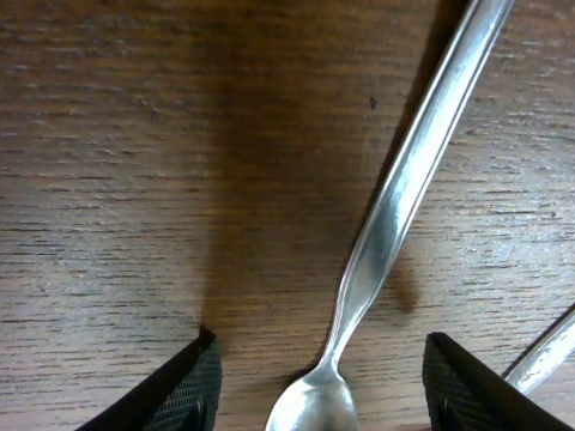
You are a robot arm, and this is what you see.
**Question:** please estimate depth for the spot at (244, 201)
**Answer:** 3.0 inches.

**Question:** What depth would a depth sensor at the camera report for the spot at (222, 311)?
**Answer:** 3.6 inches.

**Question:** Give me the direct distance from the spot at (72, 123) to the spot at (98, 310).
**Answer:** 1.7 inches.

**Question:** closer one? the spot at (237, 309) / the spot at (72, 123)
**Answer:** The spot at (72, 123).

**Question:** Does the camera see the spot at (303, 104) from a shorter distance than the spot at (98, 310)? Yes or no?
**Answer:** Yes.

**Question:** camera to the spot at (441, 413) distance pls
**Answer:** 3.2 inches.

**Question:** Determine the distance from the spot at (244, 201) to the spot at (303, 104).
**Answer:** 0.9 inches.

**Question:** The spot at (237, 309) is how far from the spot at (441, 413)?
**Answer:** 2.0 inches.

